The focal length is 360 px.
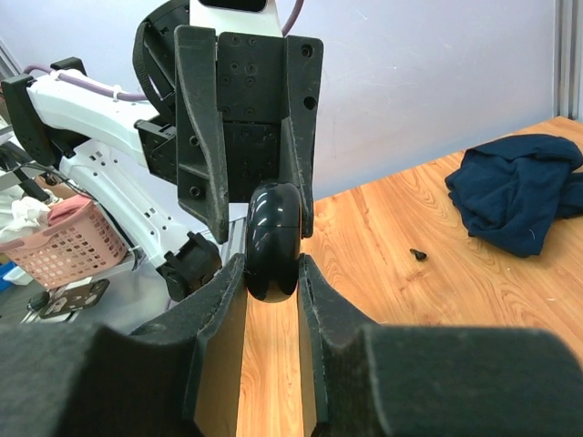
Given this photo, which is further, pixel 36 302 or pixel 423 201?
pixel 36 302

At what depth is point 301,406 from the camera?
41.5 centimetres

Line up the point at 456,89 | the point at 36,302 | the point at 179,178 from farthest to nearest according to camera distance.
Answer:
the point at 36,302
the point at 456,89
the point at 179,178

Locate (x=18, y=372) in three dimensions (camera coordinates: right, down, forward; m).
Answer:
(-0.024, 0.014, 0.031)

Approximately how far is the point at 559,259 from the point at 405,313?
20.9 centimetres

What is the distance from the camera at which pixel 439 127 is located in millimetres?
767

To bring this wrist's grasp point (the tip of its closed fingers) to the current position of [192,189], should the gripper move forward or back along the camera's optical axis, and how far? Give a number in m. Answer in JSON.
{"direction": "forward", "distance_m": 0.058}

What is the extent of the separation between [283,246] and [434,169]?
0.694 metres

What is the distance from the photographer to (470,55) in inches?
27.41

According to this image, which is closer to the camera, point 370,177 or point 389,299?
point 389,299

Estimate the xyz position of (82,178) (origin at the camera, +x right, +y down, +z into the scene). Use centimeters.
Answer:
(-27.6, -5.0, 47.1)

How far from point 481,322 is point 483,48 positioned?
0.554 meters

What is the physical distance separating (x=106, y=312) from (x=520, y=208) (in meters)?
0.774

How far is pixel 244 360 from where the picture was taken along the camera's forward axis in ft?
1.648

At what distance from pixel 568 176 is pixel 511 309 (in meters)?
0.235

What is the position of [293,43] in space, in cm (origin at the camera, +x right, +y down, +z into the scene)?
(0.3, -9.7, 19.7)

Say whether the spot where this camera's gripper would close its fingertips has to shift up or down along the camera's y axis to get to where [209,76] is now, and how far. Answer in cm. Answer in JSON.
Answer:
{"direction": "up", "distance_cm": 9.2}

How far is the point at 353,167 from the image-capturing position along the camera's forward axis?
807mm

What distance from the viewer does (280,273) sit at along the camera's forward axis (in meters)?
0.126

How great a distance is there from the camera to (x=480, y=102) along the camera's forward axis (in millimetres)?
742

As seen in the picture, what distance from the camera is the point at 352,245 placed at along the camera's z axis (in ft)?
2.072

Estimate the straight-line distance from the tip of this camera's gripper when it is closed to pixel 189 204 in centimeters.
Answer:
8.2

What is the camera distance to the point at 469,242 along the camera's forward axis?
0.533 meters

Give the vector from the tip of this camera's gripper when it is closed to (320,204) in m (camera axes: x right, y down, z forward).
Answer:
(0.077, -0.046, 0.646)

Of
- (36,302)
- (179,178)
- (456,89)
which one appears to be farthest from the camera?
(36,302)

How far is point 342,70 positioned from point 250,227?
66.0 cm

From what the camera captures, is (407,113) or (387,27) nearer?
(387,27)
